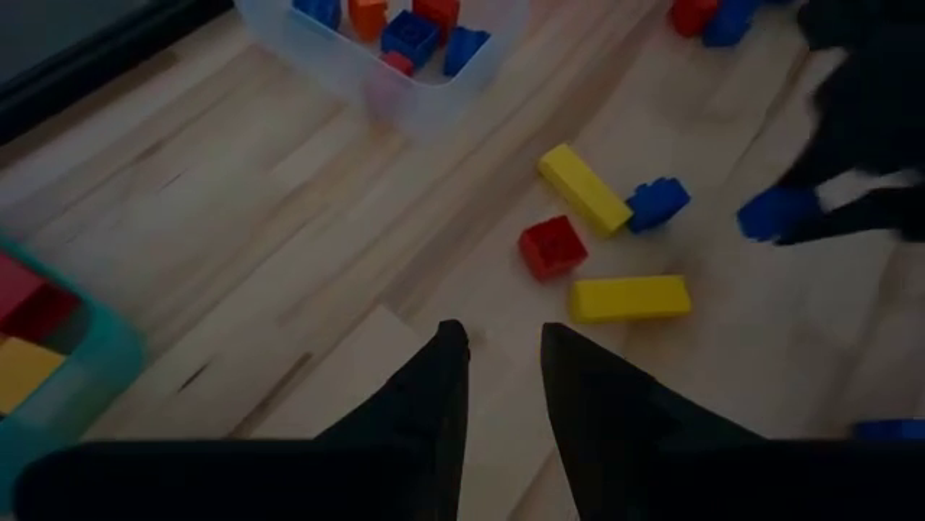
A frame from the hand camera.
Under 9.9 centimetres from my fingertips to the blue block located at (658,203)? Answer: no
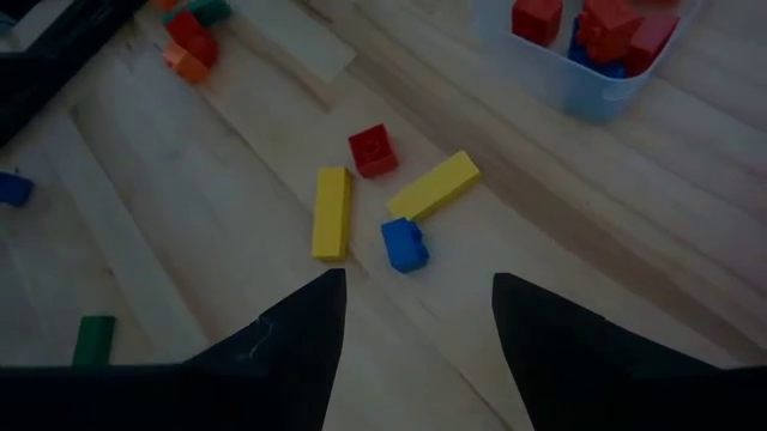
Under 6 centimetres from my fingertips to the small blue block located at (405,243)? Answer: no
